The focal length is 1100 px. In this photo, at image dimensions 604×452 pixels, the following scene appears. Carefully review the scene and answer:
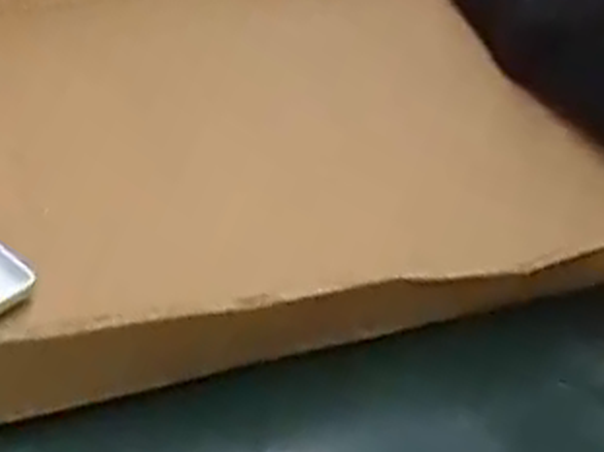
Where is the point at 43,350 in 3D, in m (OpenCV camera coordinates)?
(-0.094, 0.046, 0.406)

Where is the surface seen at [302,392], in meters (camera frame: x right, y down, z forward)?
(0.000, 0.067, 0.443)

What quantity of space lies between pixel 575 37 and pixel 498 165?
0.261 feet

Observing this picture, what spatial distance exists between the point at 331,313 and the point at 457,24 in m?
0.263

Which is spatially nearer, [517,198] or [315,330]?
[315,330]

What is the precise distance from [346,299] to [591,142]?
0.212 metres

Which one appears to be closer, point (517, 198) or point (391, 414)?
point (391, 414)

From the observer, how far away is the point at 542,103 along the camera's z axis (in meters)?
0.601

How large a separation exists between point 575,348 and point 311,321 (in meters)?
0.127

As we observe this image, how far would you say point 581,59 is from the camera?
1.899 feet

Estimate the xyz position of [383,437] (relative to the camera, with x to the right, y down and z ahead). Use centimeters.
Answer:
(3.3, 8.5, 43.6)

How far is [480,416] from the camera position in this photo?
453mm

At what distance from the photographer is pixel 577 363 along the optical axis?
1.561ft

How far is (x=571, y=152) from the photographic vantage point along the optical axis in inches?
23.00

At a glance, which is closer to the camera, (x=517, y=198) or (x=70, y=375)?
(x=70, y=375)

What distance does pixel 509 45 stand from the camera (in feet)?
2.035

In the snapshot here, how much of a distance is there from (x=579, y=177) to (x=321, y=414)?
0.224 m

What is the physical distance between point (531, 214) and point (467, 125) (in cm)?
6.1

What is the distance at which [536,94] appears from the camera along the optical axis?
0.613 m

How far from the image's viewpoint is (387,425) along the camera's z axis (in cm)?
44.0

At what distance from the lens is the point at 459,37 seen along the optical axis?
625 mm
